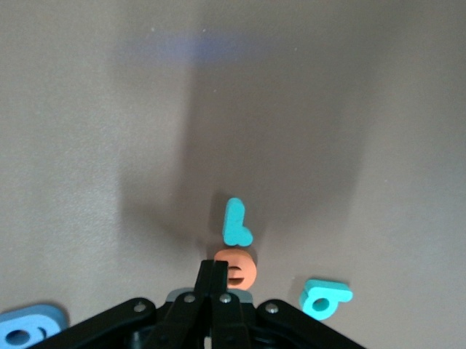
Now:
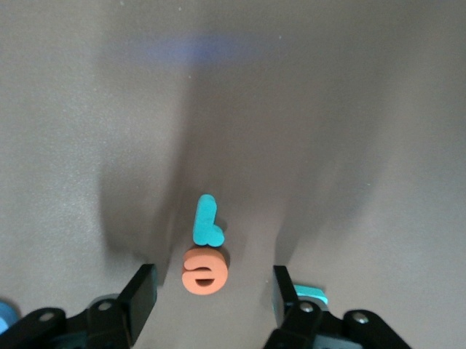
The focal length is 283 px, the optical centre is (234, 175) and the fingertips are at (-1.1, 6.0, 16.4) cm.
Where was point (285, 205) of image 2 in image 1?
[306, 205]
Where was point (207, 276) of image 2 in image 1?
[238, 275]
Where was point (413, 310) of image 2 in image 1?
[437, 302]
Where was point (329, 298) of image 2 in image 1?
[353, 291]
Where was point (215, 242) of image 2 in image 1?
[244, 242]
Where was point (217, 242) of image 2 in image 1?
[246, 242]
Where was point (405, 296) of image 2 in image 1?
[428, 287]
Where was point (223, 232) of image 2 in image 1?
[251, 232]
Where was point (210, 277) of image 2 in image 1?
[240, 276]
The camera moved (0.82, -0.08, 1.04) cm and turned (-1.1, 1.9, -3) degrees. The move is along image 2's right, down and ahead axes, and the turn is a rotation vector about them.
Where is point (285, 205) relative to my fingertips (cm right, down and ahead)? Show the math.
Same point in image 1: (306, 205)
Lens distortion: small
With the camera's turn undone = (306, 205) rotated by (1.1, -1.9, 3) degrees = (294, 203)
Parallax in x = 294 - 285 = 9 px, too small to triangulate
Estimated depth ~ 15.8 cm
Right of the camera = (x - centre x) * depth / focal length = (285 - 234) * 15.8 / 283 = 2.8 cm
Down from the camera = (y - centre y) * depth / focal length = (205 - 175) * 15.8 / 283 = 1.7 cm
Offset = (right, down, depth) - fingertips = (2.8, 1.7, 15.8) - (-1.1, 6.0, 16.4) = (3.9, -4.3, -0.6) cm
Between the fingers? no
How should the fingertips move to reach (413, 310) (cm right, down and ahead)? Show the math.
Same point in image 1: (437, 302)
Lens distortion: small
With the camera's turn undone = (437, 302) rotated by (1.1, -1.9, 3) degrees = (415, 303)
Parallax in y = 303 - 310 = -7 px, too small to triangulate
Estimated depth ~ 20.0 cm
Right of the camera ~ 12.8 cm
Down from the camera ~ 9.7 cm
Offset = (right, down, depth) - fingertips = (12.8, 9.7, 20.0) - (-1.1, 6.0, 16.4) = (13.9, 3.7, 3.6) cm
Between the fingers? no
